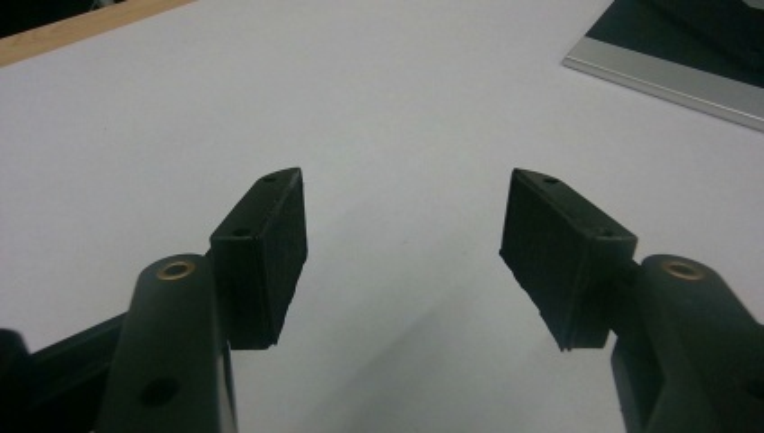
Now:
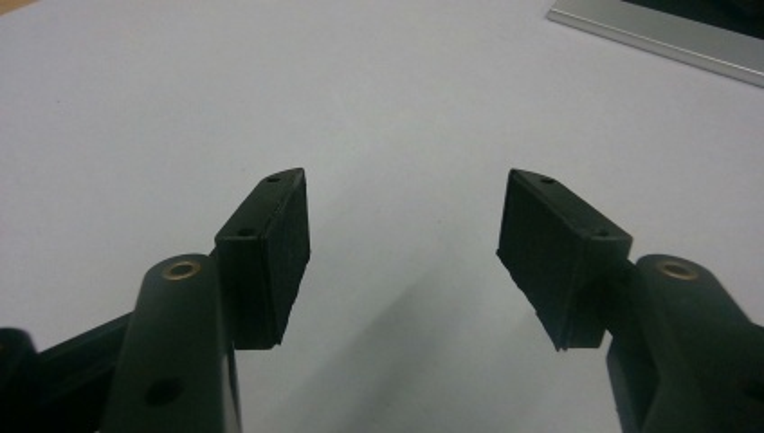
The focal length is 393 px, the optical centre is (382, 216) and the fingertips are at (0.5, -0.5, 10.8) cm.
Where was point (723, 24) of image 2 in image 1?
[731, 75]
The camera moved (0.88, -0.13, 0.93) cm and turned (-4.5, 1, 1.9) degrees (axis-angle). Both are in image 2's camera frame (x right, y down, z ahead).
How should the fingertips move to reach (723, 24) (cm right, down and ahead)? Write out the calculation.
In image 1: (731, 75)
Lens distortion: small
With the camera's turn undone = (731, 75) rotated by (4.5, -1, -1.9) degrees = (725, 30)
Shift in y = 30 − 24 = 6 px, too small to triangulate
Depth ≈ 22.3 cm
Right of the camera ≈ 19.5 cm
Down from the camera ≈ -11.0 cm
Offset = (right, down, depth) − fingertips = (19.5, -11.0, 22.3) − (0.5, -0.5, 10.8) = (19.0, -10.5, 11.5) cm
If I closed now, would that point be between the fingertips? no
